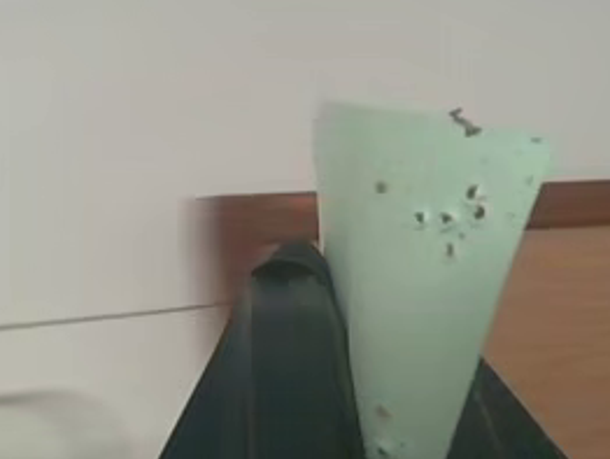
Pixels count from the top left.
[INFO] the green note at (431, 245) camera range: 7.4 centimeters.
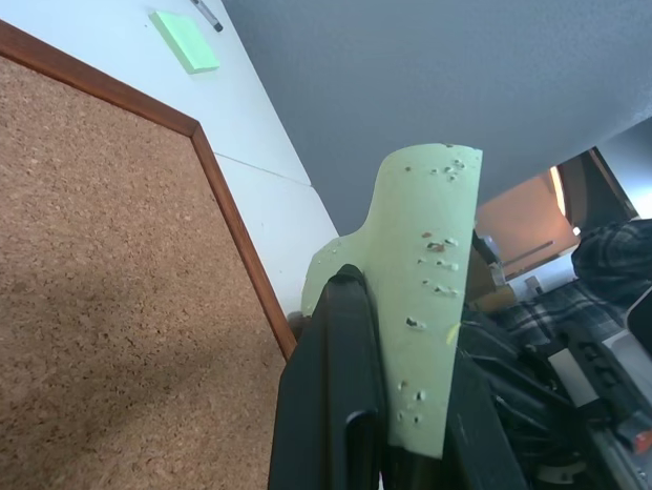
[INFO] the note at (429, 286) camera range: 6.9 centimeters.
